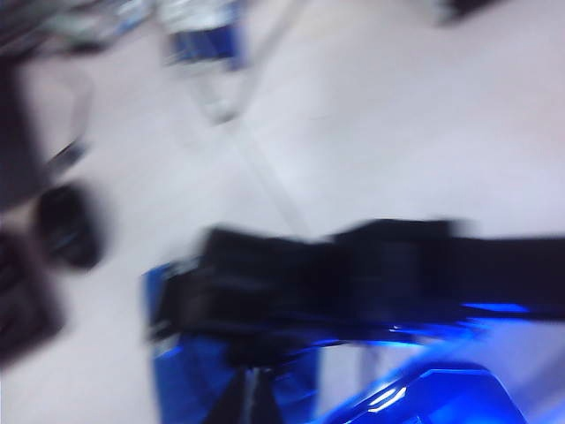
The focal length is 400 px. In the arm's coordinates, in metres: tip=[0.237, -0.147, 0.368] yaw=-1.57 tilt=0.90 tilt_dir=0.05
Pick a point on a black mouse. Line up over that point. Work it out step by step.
Black mouse: pixel (71, 225)
Spot straight below the gripper: (298, 379)
Error right in the image ≈ -0.248 m
Error up in the image ≈ 0.149 m
Image right, in the arm's axes = (cos(yaw), sin(yaw)) = (cos(-1.57), sin(-1.57)) = (0.001, -1.000)
Image up, in the arm's axes = (-sin(yaw), cos(yaw)) = (1.000, 0.001)
Move = error right * image right + error up * image up = -0.248 * (0.001, -1.000) + 0.149 * (1.000, 0.001) = (0.149, 0.248) m
Goal = tip + move = (0.237, -0.147) + (0.149, 0.248) = (0.386, 0.101) m
Length of the move = sqrt(0.149^2 + 0.248^2) = 0.289 m
Lined up already (within 0.02 m)? 0.289 >= 0.02, so no
